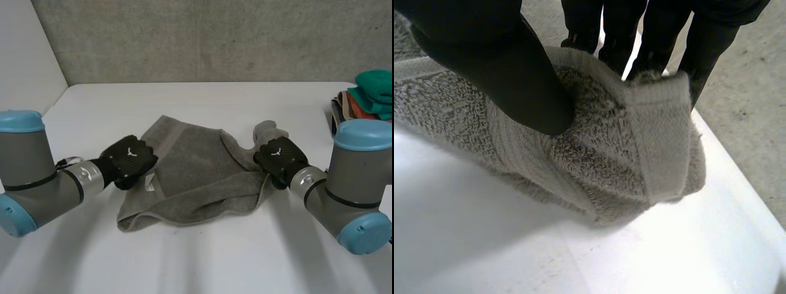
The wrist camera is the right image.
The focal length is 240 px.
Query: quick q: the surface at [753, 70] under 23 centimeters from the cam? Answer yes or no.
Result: No
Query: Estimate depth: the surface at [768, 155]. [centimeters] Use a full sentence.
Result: The range from the camera to the surface at [768, 155] is 52.5 centimeters.
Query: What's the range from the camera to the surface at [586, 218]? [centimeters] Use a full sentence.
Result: Measured from the camera, the surface at [586, 218] is 17.7 centimeters away.
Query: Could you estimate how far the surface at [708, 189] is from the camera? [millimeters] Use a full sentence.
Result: The camera sees the surface at [708, 189] at a depth of 355 millimeters.
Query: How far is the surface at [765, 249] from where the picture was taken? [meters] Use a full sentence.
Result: The camera is separated from the surface at [765, 249] by 0.375 meters.
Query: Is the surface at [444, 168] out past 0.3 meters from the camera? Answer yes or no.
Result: No
